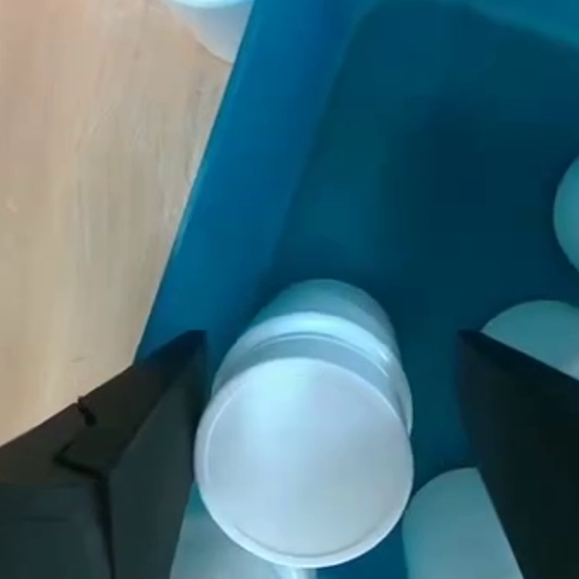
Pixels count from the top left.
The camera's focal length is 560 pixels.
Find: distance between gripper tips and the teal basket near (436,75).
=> 87 mm, roughly.
